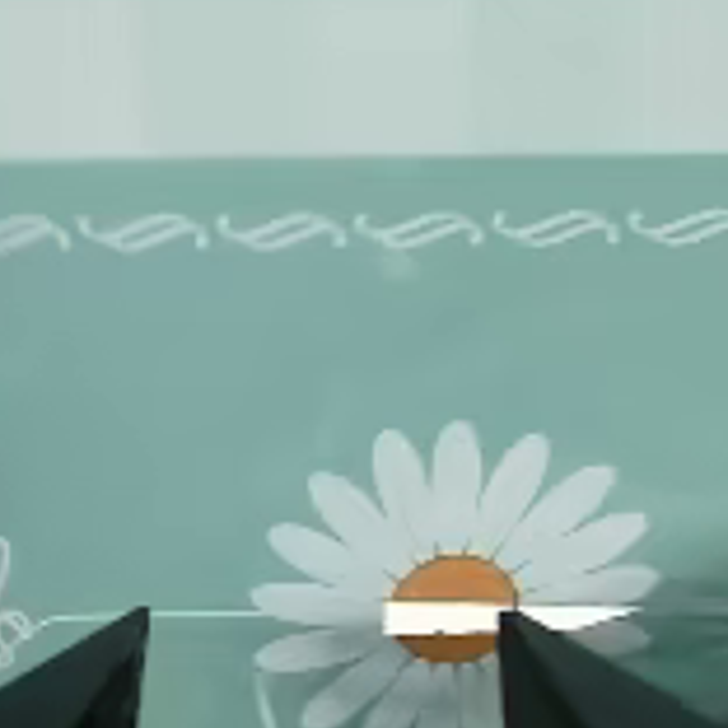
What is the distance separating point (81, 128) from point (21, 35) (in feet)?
0.082

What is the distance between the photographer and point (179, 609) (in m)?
0.310

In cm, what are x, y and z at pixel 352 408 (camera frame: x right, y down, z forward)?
(-0.3, 1.2, 29.5)

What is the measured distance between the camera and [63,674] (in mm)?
154

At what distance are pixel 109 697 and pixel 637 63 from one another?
199 millimetres

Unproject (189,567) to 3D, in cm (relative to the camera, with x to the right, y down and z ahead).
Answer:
(-5.1, 5.9, 30.6)

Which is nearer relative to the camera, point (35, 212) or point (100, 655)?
point (100, 655)

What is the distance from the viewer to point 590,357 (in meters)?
0.296

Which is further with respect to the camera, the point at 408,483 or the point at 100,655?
the point at 408,483

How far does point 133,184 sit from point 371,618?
14.3 centimetres

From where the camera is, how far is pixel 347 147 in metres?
0.273

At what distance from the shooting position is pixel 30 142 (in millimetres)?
267

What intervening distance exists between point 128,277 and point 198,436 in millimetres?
48

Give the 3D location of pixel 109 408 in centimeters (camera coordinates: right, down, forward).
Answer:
(-6.9, 1.2, 28.9)

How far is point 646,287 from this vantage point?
11.45 inches

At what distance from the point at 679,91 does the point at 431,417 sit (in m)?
0.104

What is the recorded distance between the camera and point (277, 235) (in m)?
0.279

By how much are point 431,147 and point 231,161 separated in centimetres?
5.1

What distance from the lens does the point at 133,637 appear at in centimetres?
17.4

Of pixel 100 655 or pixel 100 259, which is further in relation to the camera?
pixel 100 259

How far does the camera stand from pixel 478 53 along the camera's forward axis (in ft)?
0.883
